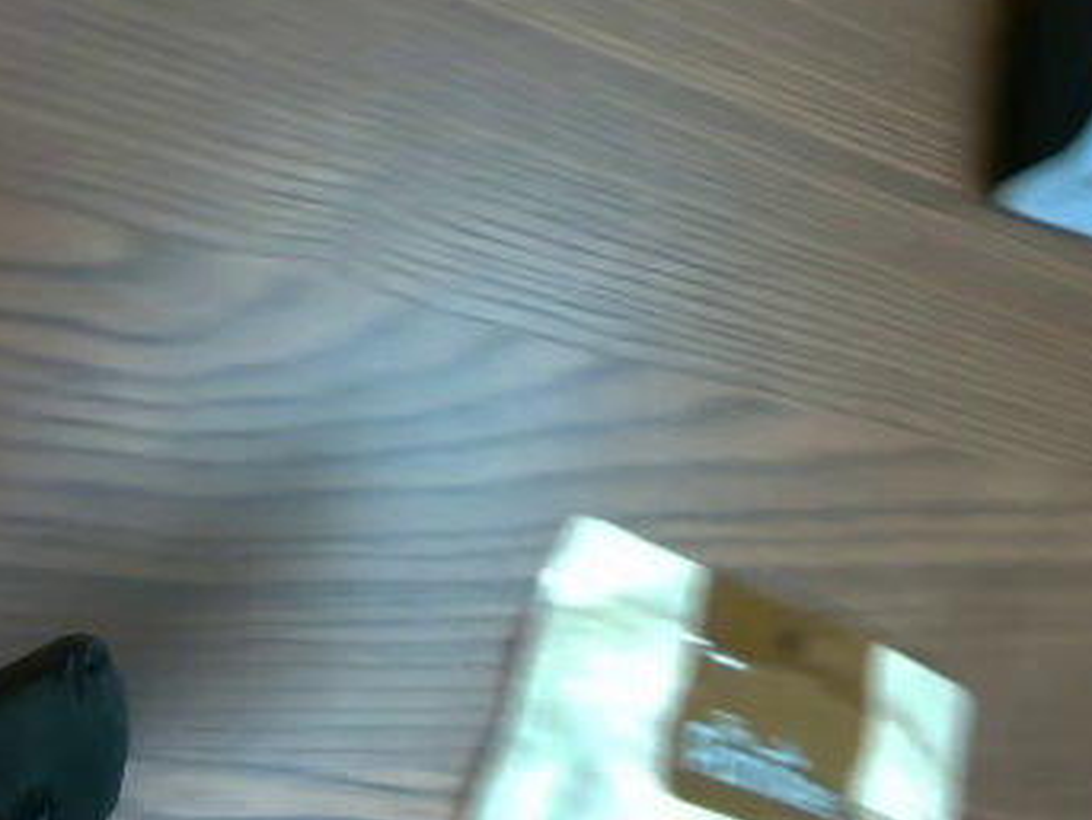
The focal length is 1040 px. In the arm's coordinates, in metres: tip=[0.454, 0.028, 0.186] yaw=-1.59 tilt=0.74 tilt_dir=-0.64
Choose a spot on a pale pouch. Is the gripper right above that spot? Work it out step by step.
Pale pouch: at (729, 754)
Going straight down, the gripper lands at: (296, 540)
Offset right in the picture ≈ 0.116 m
Offset up in the picture ≈ -0.061 m
Picture right, in the arm's axes = (cos(yaw), sin(yaw)) = (cos(-1.59), sin(-1.59)) = (-0.019, -1.000)
Picture up, in the arm's axes = (-sin(yaw), cos(yaw)) = (1.000, -0.019)
Move = offset right * picture right + offset up * picture up = 0.116 * (-0.019, -1.000) + (-0.061) * (1.000, -0.019) = (-0.063, -0.115) m
Goal = tip + move = (0.454, 0.028) + (-0.063, -0.115) = (0.391, -0.087) m
Length of the move = sqrt((-0.063)^2 + (-0.115)^2) = 0.131 m
Lined up (within 0.02 m)? 0.131 >= 0.02, so no
